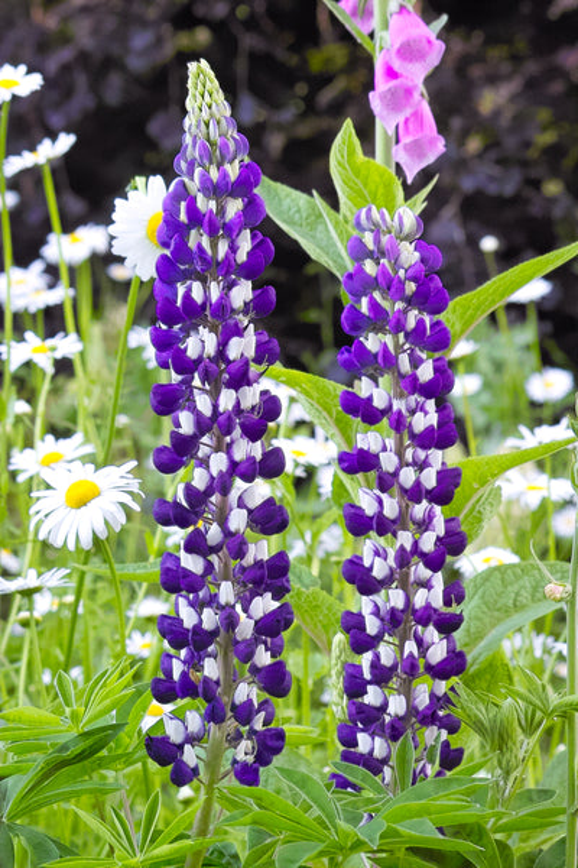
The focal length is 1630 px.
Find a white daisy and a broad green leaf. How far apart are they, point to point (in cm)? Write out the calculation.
White daisy: pixel (83, 502), depth ≈ 92.1 cm
Broad green leaf: pixel (492, 472), depth ≈ 86.5 cm
Gap across the image ≈ 22.4 cm
Depth gap = 92.1 - 86.5 = 5.6 cm
Total distance = √(gap across the image² + depth gap²) = √(22.4² + 5.6²) = 23.1 cm
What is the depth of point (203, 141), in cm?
75.6
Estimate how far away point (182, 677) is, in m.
0.748
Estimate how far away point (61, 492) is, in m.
0.934
